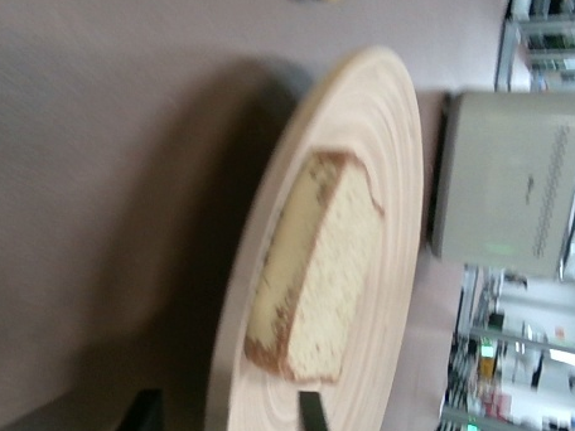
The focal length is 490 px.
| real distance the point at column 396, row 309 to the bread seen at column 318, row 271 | 233mm. |
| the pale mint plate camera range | Pale mint plate not found. |
